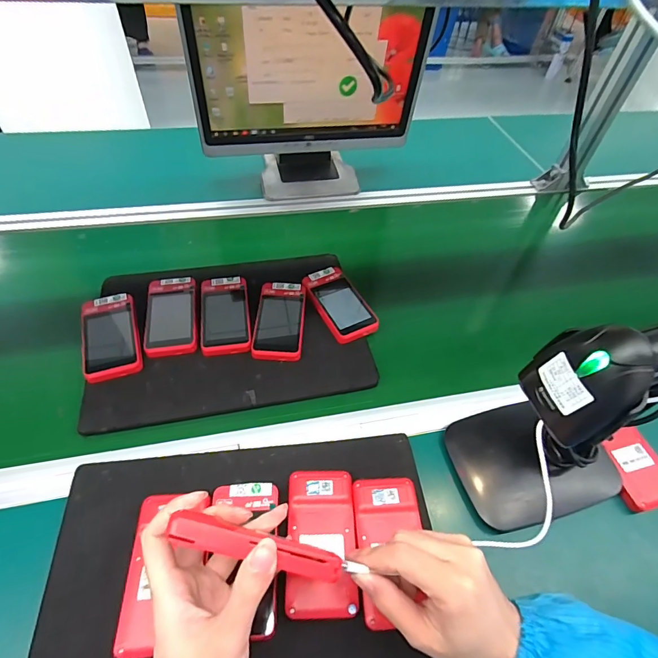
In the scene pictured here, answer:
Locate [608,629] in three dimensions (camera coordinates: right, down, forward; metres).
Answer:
(0.204, 0.219, 0.293)

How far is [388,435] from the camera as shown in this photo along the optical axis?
0.458 m

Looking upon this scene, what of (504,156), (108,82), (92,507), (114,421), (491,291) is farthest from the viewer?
(108,82)

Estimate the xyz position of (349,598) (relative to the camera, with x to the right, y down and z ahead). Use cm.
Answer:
(1.7, 23.0, 34.3)

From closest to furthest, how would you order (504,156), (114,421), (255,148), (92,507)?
(92,507) < (114,421) < (255,148) < (504,156)

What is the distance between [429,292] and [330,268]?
548 mm

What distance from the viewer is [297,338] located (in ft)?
1.682

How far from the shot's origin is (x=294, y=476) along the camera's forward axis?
40.3 cm

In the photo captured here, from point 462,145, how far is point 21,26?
1668 mm

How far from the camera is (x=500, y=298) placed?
1045 mm

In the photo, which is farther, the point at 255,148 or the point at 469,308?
the point at 469,308

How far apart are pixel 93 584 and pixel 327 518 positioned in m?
0.204

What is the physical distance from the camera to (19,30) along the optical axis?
4.828 ft

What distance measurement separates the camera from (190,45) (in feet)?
1.899

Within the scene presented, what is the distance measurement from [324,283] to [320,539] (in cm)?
33.5

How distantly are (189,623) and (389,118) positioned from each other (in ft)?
2.531

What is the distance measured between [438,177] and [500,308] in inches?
15.21

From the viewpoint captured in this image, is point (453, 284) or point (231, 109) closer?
point (231, 109)

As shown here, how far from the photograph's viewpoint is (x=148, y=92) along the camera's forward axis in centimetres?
202.7

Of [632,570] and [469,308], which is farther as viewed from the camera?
[469,308]

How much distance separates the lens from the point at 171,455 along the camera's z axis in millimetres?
421

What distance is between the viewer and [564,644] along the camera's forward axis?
0.285 metres

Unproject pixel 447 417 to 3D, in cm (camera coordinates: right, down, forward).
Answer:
(13.9, 10.5, 47.3)
